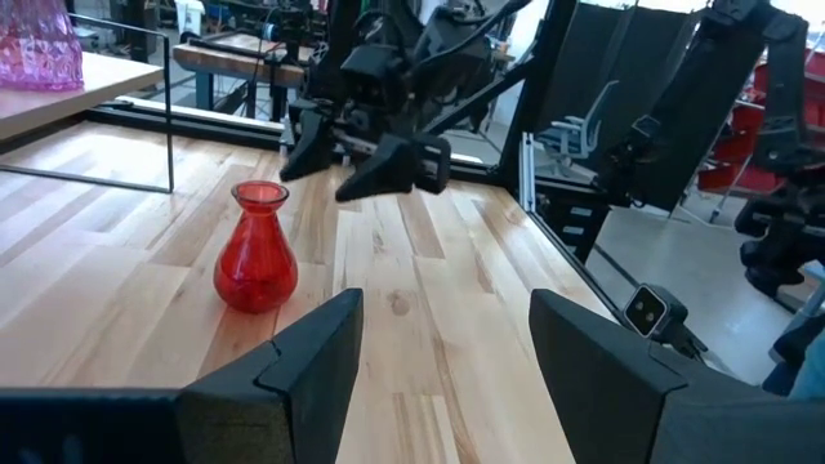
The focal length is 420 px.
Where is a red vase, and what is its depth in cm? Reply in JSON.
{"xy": [255, 268], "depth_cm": 33.6}
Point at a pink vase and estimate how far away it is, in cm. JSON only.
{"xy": [41, 53], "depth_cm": 28.5}
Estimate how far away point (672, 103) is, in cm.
76.5
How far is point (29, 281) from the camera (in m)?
0.33
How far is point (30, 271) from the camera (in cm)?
34.0
